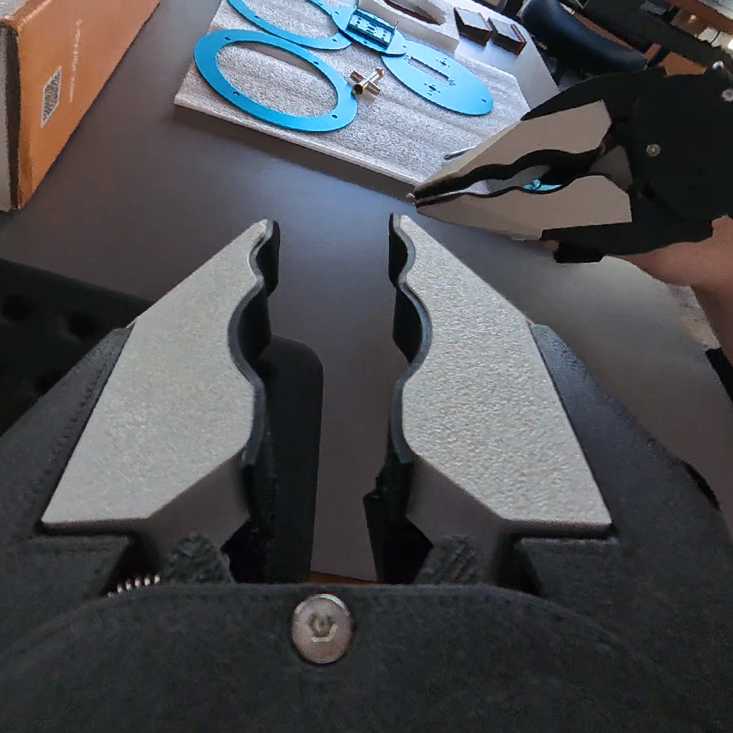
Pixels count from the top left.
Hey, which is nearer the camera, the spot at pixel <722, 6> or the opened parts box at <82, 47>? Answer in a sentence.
The opened parts box at <82, 47> is closer to the camera.
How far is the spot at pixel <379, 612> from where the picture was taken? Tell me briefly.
Around 5.7 cm.
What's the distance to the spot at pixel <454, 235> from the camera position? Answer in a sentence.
I'd estimate 32.5 cm.
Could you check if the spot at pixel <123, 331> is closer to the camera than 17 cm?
Yes.
